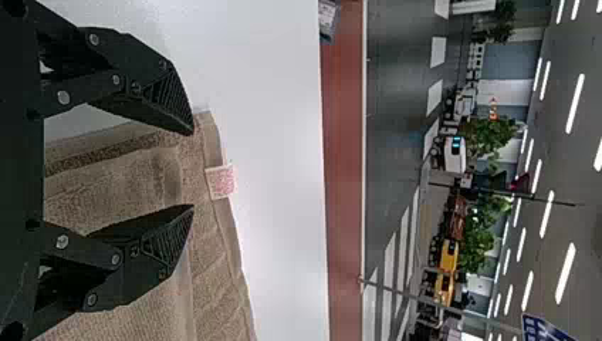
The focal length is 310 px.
point [108, 137] depth from viewpoint (feet): 0.6
est. distance point [460, 111] to point [443, 294] (feet): 16.3
point [443, 294] z-depth (feet): 25.1
depth reading for point [460, 111] (feet): 28.2
real distance point [530, 54] to point [507, 49] (feet): 2.9
